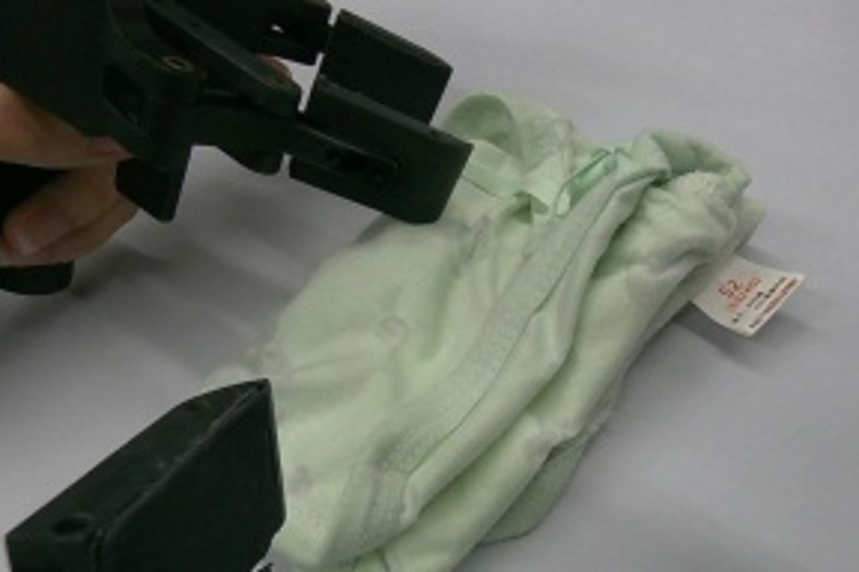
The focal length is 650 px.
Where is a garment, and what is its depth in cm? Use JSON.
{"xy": [490, 370], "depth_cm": 14.6}
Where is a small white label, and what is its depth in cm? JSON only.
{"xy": [747, 296], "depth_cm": 16.3}
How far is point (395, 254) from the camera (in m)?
0.180
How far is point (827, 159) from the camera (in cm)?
19.4
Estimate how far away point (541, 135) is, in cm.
19.4
